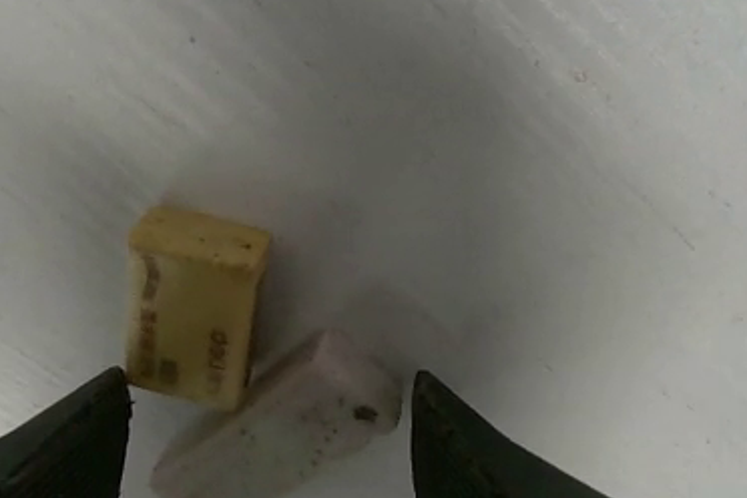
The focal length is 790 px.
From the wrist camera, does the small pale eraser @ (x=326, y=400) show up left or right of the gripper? Easy: right.
